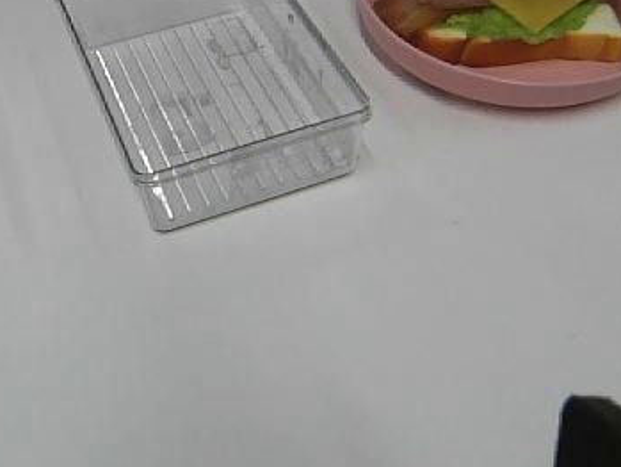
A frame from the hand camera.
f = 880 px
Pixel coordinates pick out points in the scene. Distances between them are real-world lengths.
### If I drew a straight line from pixel (532, 134) to pixel (417, 150), how long would it be?
6.9 cm.

### Ranking pixel (417, 150) and pixel (264, 425) by distance from the camera, which comes out farther?
Pixel (417, 150).

### What's the z-distance of pixel (532, 134) from the camera?
52.4 cm.

### depth from camera for pixel (289, 252)
46.4 cm.

### How far away from the viewer does pixel (271, 186) sit?
48.2 cm.

